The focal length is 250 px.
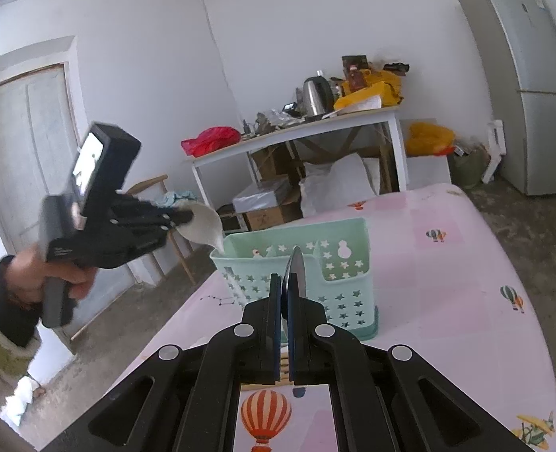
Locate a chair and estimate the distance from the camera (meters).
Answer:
(156, 180), 1.515 meters

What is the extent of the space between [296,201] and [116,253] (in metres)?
1.280

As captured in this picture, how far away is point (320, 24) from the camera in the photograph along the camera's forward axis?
1509 millimetres

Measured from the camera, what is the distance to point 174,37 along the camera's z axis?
1568 millimetres

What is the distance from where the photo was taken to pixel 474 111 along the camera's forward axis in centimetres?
135.0

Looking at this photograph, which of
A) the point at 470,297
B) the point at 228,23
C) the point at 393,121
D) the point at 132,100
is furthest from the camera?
the point at 228,23

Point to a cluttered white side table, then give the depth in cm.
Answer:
(301, 132), 92.2 cm

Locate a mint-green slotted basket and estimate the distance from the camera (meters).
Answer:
[345, 291], 0.223 meters

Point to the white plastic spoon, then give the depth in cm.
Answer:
(205,228), 28.1 cm

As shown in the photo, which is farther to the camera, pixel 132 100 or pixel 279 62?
pixel 279 62

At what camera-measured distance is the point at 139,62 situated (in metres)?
1.357

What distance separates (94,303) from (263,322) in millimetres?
1987

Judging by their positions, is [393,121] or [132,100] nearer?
[393,121]

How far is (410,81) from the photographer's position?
1503 mm

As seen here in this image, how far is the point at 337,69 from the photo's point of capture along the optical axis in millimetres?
1684

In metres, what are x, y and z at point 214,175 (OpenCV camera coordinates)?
(-0.581, -0.460, 2.148)

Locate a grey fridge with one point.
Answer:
[527,88]

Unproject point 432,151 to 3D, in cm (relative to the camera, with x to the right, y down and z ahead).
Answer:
(108.6, -52.4, 142.0)

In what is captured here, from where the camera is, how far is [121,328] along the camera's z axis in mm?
1296

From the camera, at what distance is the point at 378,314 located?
10.63 inches

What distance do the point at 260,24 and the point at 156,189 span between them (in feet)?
5.731

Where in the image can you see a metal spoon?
(297,267)

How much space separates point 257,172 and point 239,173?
1.477 ft
